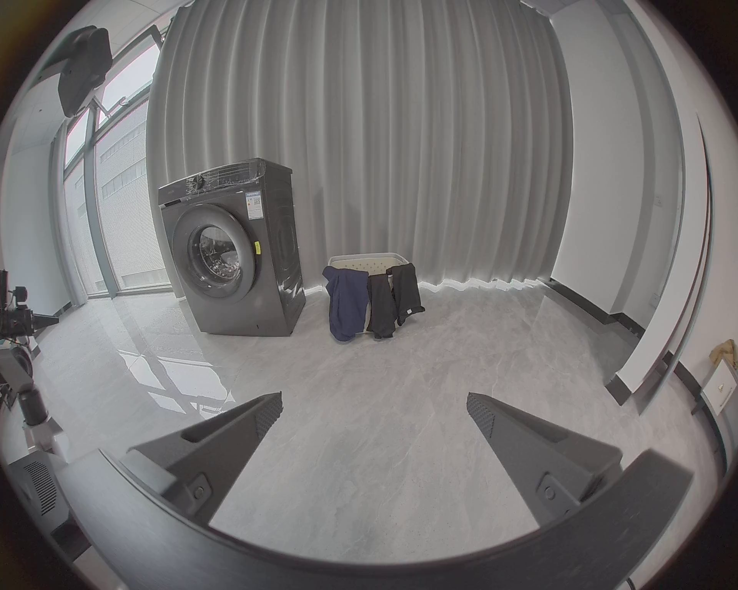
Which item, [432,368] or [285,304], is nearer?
[432,368]

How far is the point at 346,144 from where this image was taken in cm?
108.4

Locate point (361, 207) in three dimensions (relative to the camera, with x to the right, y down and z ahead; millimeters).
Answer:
(-53, -556, 1217)

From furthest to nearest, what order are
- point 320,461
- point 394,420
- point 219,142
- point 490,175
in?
point 490,175 → point 219,142 → point 394,420 → point 320,461

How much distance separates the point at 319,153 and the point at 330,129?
0.544 ft

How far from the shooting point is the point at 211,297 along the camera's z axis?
86.4 centimetres

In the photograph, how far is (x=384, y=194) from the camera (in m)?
1.215

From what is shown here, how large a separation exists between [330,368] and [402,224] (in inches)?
40.22

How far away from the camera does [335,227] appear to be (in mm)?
1310

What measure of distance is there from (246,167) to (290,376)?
33.96 inches

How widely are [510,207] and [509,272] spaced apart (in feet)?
1.794

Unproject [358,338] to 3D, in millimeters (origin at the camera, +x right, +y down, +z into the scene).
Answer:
(-53, 224, 1001)

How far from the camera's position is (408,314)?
37.01 inches

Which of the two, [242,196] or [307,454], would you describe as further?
[242,196]

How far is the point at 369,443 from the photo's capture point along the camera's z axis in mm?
538

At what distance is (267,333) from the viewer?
0.978m

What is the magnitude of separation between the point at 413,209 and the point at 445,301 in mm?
662

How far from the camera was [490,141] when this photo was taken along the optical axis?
3.429 feet

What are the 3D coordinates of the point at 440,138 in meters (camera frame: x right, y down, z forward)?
(0.463, -1.016, 1.057)

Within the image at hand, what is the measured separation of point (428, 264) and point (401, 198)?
0.536 m

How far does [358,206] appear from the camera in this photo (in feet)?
4.016

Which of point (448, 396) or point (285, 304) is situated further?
point (285, 304)

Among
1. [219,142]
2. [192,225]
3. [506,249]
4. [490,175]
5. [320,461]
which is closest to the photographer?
[320,461]
